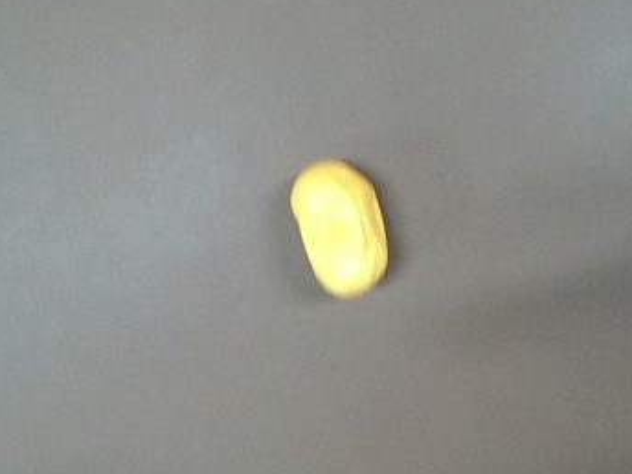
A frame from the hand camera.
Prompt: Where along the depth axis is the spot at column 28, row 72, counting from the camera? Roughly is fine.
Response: Around 541 millimeters.

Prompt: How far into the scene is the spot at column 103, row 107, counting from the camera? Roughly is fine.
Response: Around 535 millimeters.

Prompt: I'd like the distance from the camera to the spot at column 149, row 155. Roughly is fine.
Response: Around 533 millimeters.

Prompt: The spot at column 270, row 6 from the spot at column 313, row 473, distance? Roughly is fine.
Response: Around 343 millimeters.

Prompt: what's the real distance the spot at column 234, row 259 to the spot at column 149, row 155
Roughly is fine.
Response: Around 99 millimeters.

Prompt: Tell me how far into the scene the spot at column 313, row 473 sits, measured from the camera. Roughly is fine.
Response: Around 523 millimeters.

